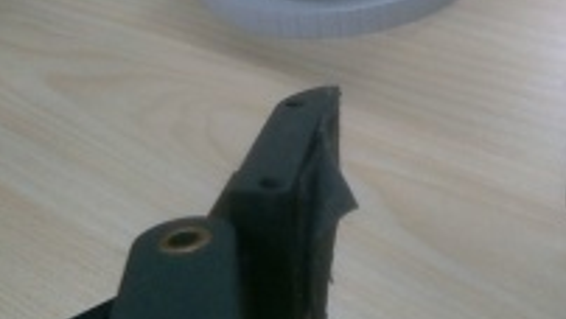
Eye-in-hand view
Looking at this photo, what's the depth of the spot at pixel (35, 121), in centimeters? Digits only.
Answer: 28.7
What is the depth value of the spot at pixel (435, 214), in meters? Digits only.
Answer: 0.212
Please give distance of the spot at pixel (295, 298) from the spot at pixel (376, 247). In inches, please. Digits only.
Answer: 5.3
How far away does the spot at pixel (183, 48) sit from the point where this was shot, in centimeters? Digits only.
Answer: 31.2
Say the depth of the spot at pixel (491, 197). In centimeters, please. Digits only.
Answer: 21.3
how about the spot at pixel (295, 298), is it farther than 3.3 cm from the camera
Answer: yes
